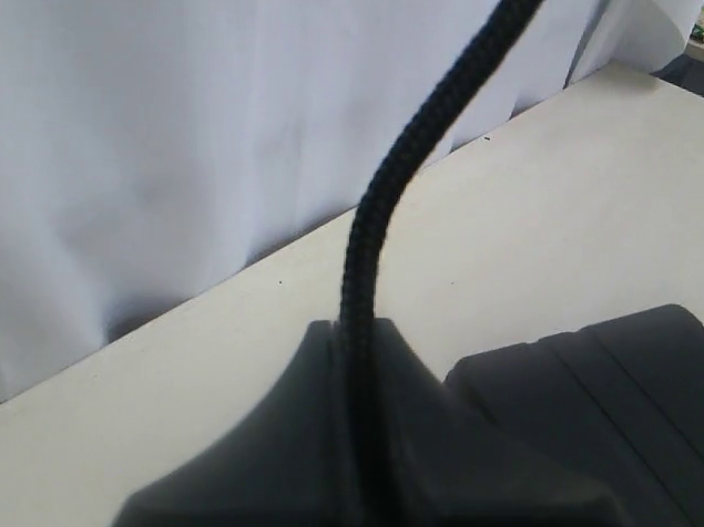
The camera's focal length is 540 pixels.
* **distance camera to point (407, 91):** 48 cm
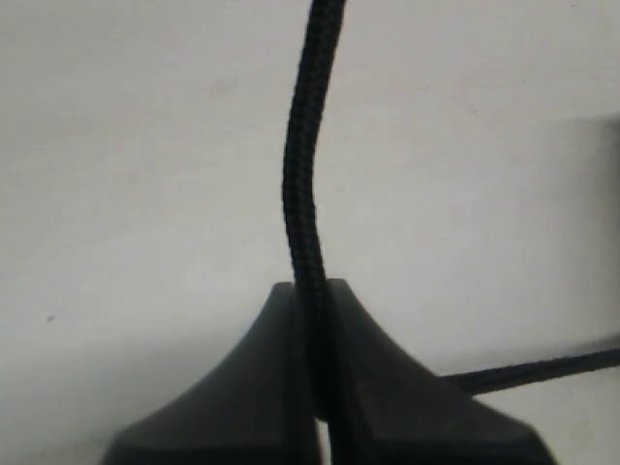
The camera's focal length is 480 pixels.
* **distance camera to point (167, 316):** 25 cm
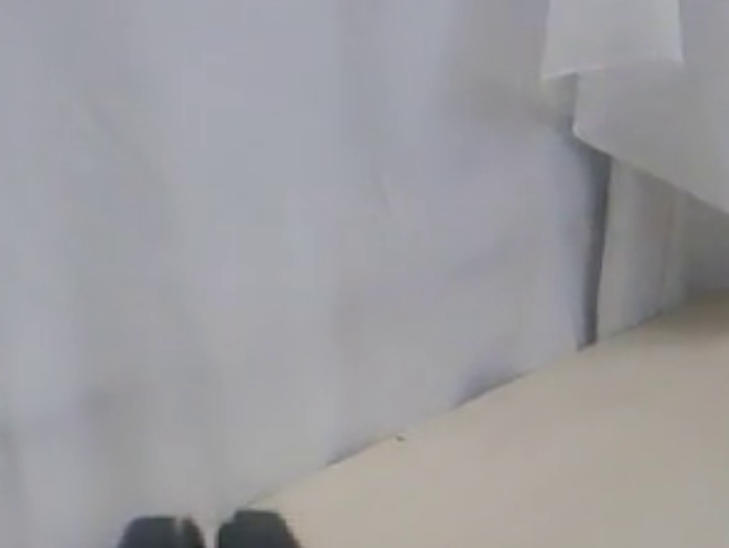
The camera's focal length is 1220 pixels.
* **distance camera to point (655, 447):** 88 cm
